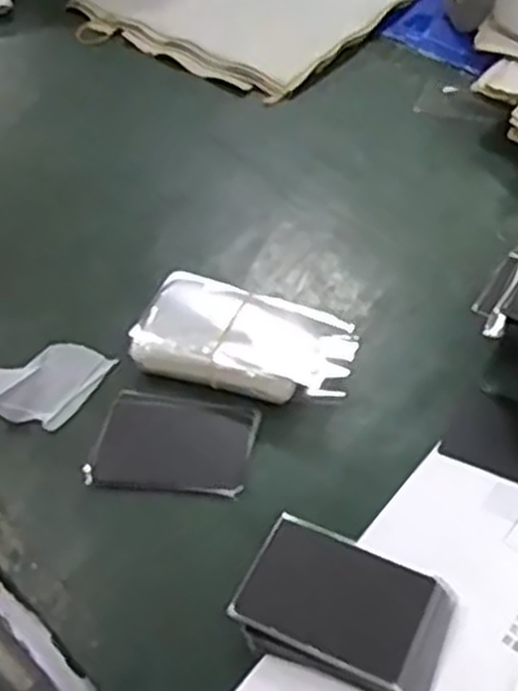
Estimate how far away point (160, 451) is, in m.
0.506
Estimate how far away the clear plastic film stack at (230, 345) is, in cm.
53.6
